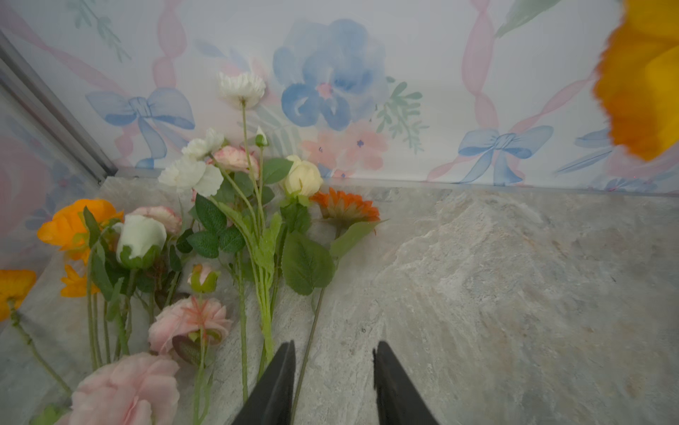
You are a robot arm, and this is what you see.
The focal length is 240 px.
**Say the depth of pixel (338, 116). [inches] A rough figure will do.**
14 inches.

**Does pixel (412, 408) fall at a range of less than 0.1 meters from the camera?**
Yes.

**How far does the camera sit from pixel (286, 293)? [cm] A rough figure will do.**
31 centimeters.

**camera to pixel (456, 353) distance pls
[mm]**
284 millimeters.

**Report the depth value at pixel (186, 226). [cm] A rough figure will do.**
35 centimeters.

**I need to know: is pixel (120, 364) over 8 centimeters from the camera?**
Yes.

